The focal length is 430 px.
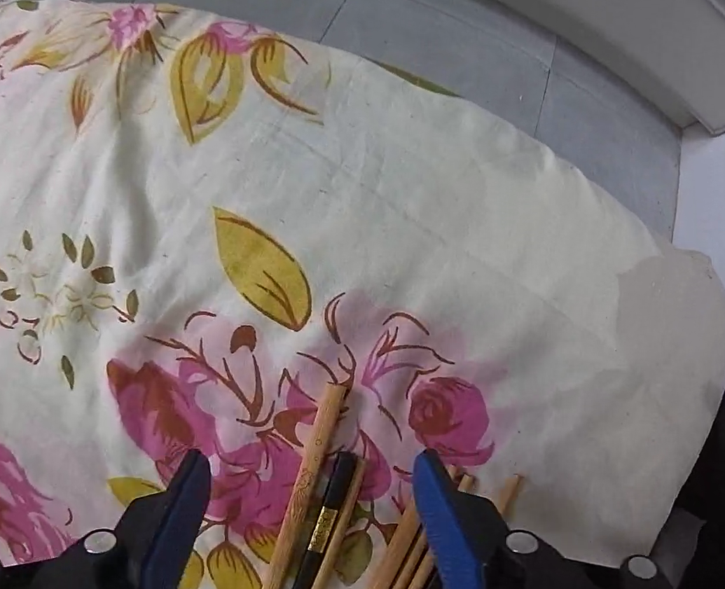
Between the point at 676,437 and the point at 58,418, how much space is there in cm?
28.7

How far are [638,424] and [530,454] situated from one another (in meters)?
0.061

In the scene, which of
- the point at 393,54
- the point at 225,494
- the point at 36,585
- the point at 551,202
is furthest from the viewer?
the point at 393,54

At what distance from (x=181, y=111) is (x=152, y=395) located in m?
0.112

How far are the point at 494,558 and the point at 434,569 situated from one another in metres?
0.103

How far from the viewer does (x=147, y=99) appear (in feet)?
0.489

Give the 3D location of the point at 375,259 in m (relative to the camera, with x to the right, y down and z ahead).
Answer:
(0.005, -0.013, 0.156)

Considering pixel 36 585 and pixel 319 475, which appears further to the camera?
pixel 319 475

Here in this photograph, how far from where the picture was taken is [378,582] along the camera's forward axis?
0.145 meters

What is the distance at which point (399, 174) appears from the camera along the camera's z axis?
0.521 feet

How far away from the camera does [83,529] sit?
5.35 inches

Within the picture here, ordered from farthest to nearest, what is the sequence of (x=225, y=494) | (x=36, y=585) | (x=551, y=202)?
(x=551, y=202), (x=225, y=494), (x=36, y=585)

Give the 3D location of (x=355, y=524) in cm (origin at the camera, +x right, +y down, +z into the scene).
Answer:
(-0.1, 8.8, 15.0)

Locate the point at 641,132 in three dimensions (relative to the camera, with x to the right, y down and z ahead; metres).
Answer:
(0.445, -0.269, 0.546)

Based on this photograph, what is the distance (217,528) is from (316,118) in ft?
0.538

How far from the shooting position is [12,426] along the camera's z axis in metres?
0.135

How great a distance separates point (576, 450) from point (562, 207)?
10.2 cm

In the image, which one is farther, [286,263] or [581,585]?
[286,263]

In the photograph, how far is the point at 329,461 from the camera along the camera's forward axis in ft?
0.497

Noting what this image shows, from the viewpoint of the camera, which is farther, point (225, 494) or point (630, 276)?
point (630, 276)

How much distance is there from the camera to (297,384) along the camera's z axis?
5.95 inches

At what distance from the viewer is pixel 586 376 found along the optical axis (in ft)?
0.532

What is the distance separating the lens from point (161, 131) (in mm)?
149
